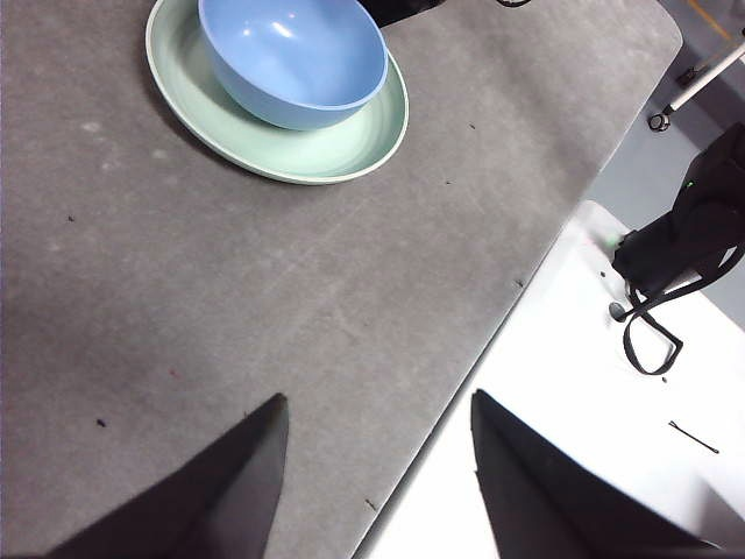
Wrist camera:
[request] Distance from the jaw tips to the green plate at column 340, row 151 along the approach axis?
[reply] 32.6 cm.
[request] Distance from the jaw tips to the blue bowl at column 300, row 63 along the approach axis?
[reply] 36.5 cm.
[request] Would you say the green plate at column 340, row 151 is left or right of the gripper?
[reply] Left.
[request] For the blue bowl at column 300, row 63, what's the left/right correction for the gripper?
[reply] Left 6.7 cm.
